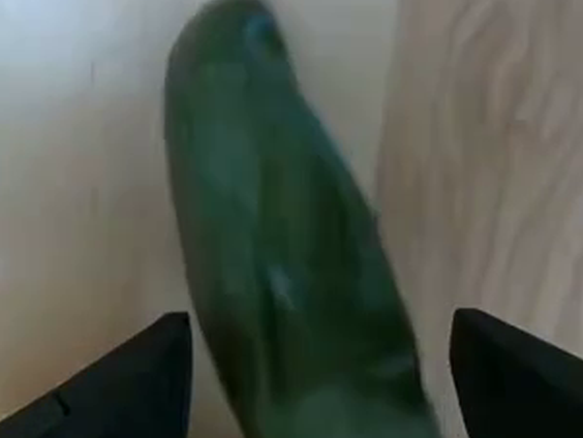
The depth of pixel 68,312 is 4.9 in.
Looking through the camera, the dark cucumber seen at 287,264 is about 4.3 in away.
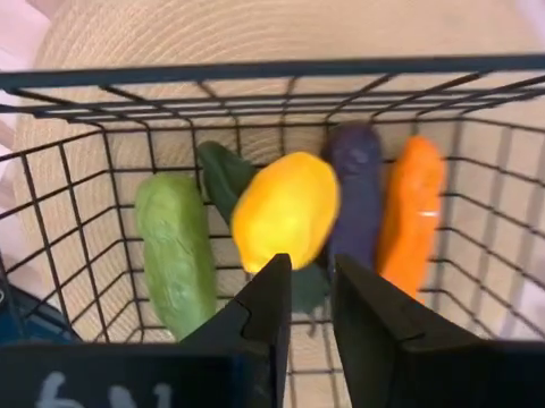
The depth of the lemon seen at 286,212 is 7.2 in.
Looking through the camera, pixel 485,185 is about 9.9 in away.
